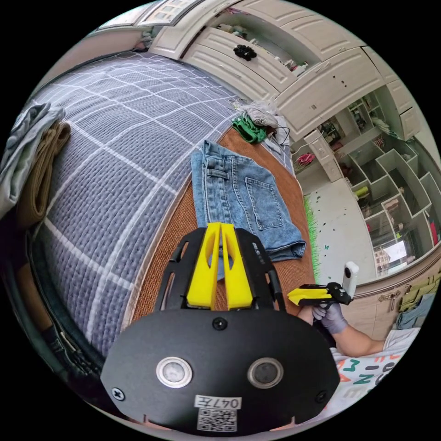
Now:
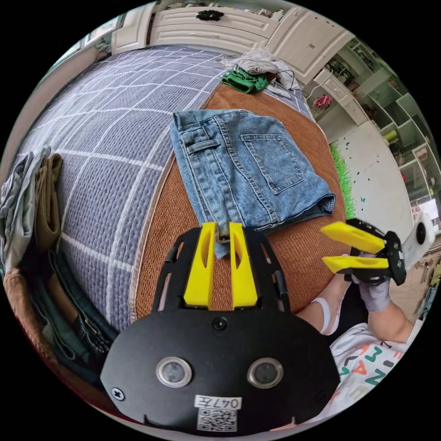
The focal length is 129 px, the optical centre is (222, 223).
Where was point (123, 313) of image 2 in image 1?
[109, 333]
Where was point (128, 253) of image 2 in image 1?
[128, 268]
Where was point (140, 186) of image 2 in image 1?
[152, 203]
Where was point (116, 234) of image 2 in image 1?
[117, 245]
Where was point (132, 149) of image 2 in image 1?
[150, 162]
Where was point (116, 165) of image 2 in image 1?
[130, 171]
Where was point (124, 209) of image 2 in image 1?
[131, 220]
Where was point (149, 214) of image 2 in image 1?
[158, 234]
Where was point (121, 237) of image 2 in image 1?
[122, 250]
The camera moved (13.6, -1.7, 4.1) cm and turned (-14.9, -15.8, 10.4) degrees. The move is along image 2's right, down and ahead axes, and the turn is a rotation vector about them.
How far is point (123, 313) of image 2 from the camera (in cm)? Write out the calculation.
In image 1: (109, 333)
Lens distortion: too large to triangulate
Estimated depth ≈ 27.1 cm
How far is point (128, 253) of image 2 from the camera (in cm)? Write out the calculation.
In image 1: (128, 268)
Lens distortion: too large to triangulate
Estimated depth ≈ 32.1 cm
